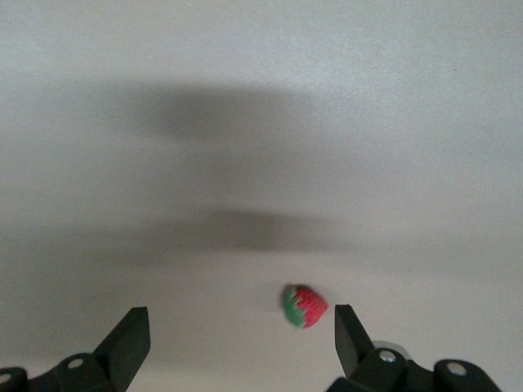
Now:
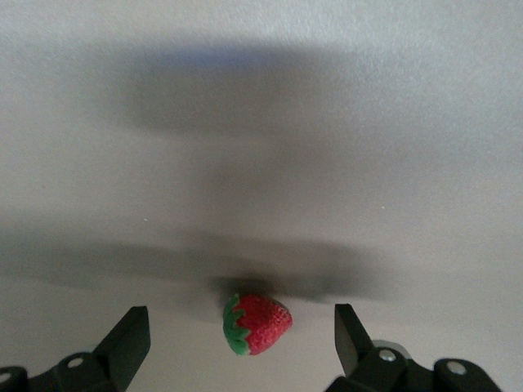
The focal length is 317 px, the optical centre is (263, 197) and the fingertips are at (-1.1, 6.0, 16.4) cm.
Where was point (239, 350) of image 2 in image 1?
[298, 323]
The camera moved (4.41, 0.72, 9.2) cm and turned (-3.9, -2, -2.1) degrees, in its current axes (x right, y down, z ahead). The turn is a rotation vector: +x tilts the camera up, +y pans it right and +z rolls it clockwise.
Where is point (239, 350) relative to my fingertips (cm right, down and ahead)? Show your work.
In image 1: (298, 323)
Lens distortion: small
Corrected for the turn = (298, 323) rotated by (3.9, 2, 2.1) degrees = (304, 300)
Parallax in x = 304 - 239 = 65 px
Pixels from centre = 304 - 263 = 41 px
Depth = (focal length * move right - pixels from centre * move ahead) / parallax = (317 * 4.41 - 41 * 9.2) / 65 = (1397.97 - 377.2) / 65 = 1020.77 / 65 = 15.7 cm
Right of the camera = (x - centre x) * depth / focal length = (239 - 263) * 15.7 / 317 = -1.2 cm
Down from the camera = (y - centre y) * depth / focal length = (350 - 197) * 15.7 / 317 = 7.6 cm
From the fingertips = (right, down, depth) - fingertips = (-1.2, 7.6, 15.7) - (-1.1, 6.0, 16.4) = (-0.1, 1.6, -0.7) cm
Would closing now pinch that exact spot? maybe
